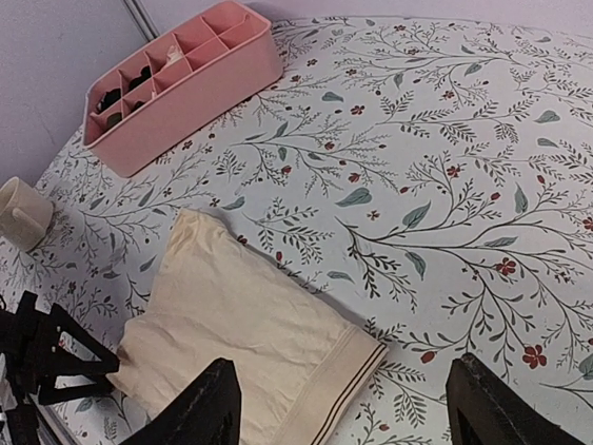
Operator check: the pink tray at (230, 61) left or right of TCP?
left
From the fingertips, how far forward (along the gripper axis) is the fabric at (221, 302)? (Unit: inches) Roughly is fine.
7
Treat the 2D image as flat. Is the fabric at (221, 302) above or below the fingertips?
above
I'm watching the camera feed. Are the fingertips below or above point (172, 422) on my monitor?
above
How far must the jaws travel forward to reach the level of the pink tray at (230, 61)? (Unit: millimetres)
392
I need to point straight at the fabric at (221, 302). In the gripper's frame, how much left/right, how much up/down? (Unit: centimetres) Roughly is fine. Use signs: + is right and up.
-11, -13
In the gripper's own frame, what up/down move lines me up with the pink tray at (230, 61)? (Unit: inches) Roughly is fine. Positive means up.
2
